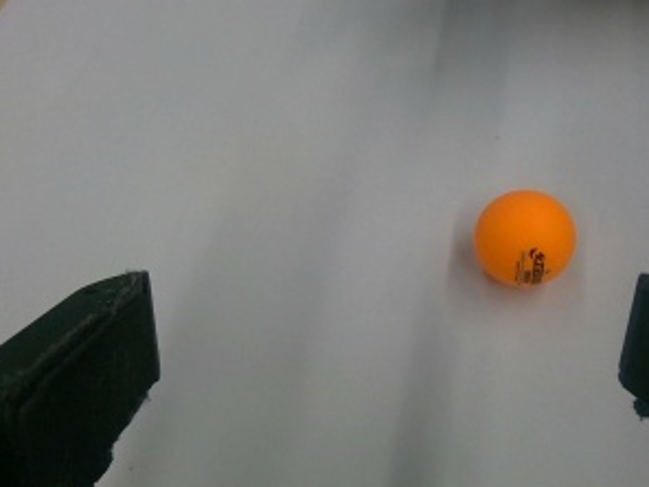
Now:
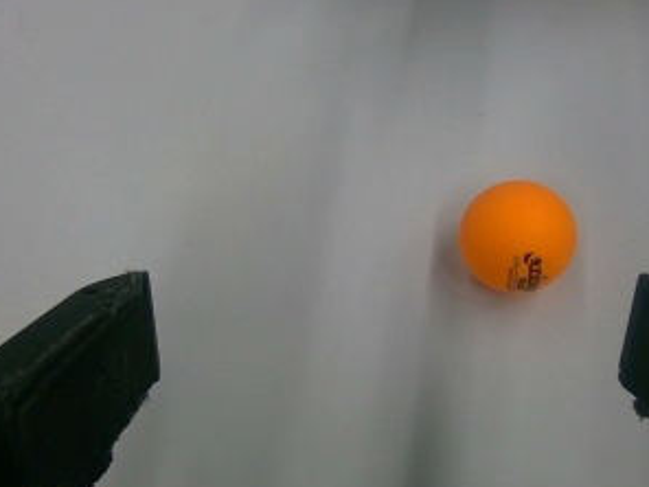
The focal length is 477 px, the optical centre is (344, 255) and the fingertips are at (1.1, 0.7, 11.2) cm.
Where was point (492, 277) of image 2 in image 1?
[501, 272]
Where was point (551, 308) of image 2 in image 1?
[554, 302]
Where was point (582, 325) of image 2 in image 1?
[580, 318]
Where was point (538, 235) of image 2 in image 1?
[542, 235]
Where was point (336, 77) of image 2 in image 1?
[368, 101]
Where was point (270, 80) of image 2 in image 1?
[309, 102]
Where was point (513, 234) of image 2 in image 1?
[521, 234]
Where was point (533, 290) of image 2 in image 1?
[538, 284]
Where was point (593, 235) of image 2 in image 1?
[592, 242]
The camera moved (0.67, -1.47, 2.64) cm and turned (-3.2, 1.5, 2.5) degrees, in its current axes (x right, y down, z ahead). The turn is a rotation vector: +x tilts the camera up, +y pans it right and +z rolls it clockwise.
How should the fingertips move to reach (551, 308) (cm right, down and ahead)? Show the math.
In image 1: (554, 302)
Lens distortion: small
Without the rotation = (554, 302) rotated by (3.2, -1.5, -2.5) degrees = (540, 266)
Shift in y = 266 - 308 = -42 px
Pixels from centre = 266 - 255 = 11 px
Depth = (focal length * move down - pixels from centre * move ahead) / shift = (477 * (-1.47) - 11 * 2.64) / (-42) = (-701.19 - 29.04) / (-42) = -730.23 / (-42) = 17.4 cm
Right of the camera = (x - centre x) * depth / focal length = (551 - 344) * 17.4 / 477 = 7.6 cm
Down from the camera = (y - centre y) * depth / focal length = (308 - 255) * 17.4 / 477 = 1.9 cm
Offset = (right, down, depth) - fingertips = (7.6, 1.9, 17.4) - (1.1, 0.7, 11.2) = (6.5, 1.2, 6.2) cm
Would the fingertips close on that exact spot? no
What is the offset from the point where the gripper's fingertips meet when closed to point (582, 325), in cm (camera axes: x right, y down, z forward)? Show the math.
In image 1: (580, 318)
Lens distortion: small
Without the rotation = (580, 318) rotated by (3.2, -1.5, -2.5) degrees = (565, 281)
Shift in y = 281 - 325 = -44 px
Pixels from centre = 281 - 255 = 26 px
Depth = (focal length * move down - pixels from centre * move ahead) / shift = (477 * (-1.47) - 26 * 2.64) / (-44) = (-701.19 - 68.64) / (-44) = -769.83 / (-44) = 17.5 cm
Right of the camera = (x - centre x) * depth / focal length = (582 - 344) * 17.5 / 477 = 8.7 cm
Down from the camera = (y - centre y) * depth / focal length = (325 - 255) * 17.5 / 477 = 2.6 cm
Offset = (right, down, depth) - fingertips = (8.7, 2.6, 17.5) - (1.1, 0.7, 11.2) = (7.6, 1.9, 6.3) cm
Would the fingertips close on that exact spot? no
